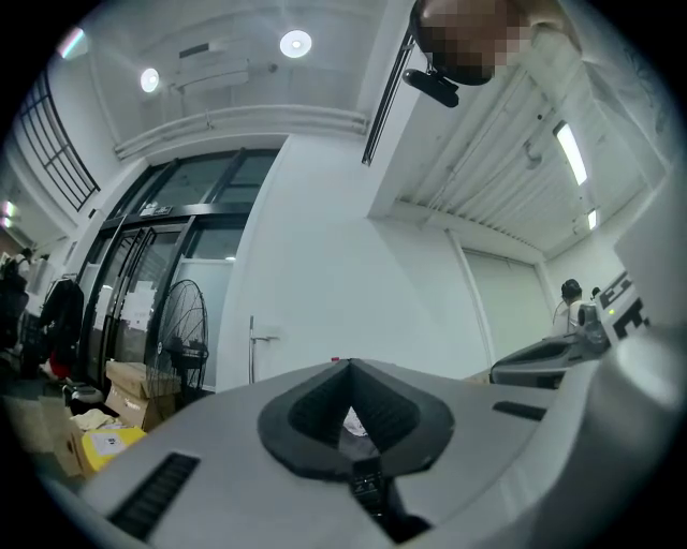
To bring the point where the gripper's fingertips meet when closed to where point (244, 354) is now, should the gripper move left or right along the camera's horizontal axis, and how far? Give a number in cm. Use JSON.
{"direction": "left", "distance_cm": 64.7}

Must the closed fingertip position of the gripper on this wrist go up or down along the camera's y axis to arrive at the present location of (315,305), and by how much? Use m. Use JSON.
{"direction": "down", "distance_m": 0.145}

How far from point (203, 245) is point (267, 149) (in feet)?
7.713

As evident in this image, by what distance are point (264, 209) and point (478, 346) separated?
8.199 feet

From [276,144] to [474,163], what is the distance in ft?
10.671

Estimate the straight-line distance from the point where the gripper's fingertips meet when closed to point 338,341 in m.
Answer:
1.020

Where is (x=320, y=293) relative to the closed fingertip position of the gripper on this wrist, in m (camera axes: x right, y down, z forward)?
(-0.194, 0.065, 1.060)

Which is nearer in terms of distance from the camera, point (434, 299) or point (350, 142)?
point (434, 299)

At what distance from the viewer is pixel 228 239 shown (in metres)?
1.611

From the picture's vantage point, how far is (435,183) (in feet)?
4.931

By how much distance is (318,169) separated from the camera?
1.858 meters

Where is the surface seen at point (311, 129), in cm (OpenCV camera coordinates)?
(-64.8, -283.3, 241.1)

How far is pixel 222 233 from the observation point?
1.633 meters

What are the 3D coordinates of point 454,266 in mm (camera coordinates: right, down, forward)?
(1240, -123, 1642)

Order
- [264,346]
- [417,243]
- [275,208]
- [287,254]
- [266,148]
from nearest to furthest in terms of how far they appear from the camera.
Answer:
1. [264,346]
2. [287,254]
3. [275,208]
4. [417,243]
5. [266,148]

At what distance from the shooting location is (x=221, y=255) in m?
1.505

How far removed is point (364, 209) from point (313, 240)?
69.9cm

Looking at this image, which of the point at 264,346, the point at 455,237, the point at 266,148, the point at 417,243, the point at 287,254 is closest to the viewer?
the point at 264,346

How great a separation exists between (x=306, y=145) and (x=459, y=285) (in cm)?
297.5

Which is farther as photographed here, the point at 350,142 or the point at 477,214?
the point at 350,142

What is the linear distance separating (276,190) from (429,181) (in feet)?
5.458

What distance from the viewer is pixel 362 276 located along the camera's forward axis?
4.299ft

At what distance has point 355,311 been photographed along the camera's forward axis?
1170 mm

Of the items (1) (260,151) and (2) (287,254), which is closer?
(2) (287,254)

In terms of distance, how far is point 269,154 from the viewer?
2.559 meters

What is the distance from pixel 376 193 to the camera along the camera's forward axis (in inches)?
53.82

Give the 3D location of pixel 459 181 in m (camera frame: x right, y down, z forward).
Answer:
(1.282, -1.077, 1.440)
